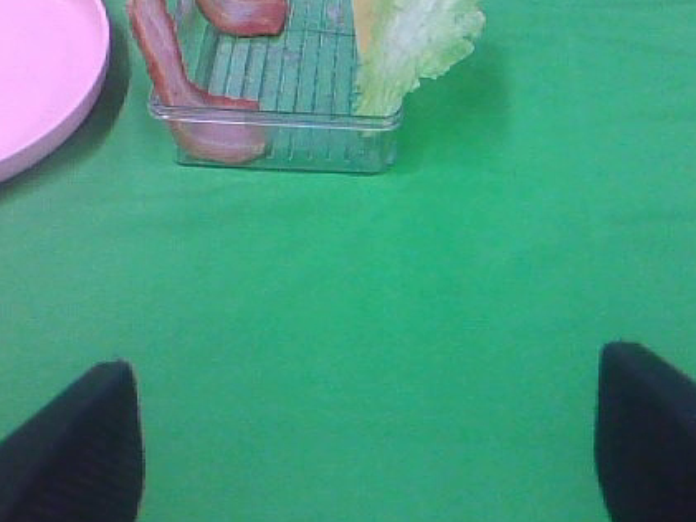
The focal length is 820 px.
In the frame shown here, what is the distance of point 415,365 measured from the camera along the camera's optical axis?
0.391 m

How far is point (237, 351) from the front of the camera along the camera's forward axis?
15.47 inches

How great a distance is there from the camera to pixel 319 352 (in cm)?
39.3

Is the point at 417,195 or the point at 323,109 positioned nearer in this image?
the point at 417,195

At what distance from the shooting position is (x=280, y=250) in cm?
42.6

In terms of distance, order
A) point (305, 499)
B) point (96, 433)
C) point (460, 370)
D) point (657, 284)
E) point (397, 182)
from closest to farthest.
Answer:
point (96, 433) → point (305, 499) → point (460, 370) → point (657, 284) → point (397, 182)

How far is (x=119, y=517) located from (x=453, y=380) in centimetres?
28.7

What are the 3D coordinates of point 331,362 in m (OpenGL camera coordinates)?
(-0.008, -0.047, -0.391)

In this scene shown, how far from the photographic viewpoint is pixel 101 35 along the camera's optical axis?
47.8cm

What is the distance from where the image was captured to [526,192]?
0.453 meters

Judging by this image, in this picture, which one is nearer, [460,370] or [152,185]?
[460,370]

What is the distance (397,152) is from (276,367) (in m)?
0.150

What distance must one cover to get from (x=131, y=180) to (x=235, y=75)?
0.325ft

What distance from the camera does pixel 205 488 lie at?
1.170 feet

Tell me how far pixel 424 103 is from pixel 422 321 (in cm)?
15.1

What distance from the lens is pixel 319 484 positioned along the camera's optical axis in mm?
359

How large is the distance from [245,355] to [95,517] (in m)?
0.290

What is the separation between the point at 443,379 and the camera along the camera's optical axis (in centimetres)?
38.7

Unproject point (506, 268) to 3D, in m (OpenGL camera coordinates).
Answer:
(0.081, -0.004, -0.423)

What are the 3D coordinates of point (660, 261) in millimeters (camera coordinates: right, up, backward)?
(161, 0, -429)

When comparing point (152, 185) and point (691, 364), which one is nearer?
point (691, 364)

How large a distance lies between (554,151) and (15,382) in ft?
1.005

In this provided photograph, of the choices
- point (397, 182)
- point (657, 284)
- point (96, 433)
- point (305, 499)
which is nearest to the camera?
point (96, 433)
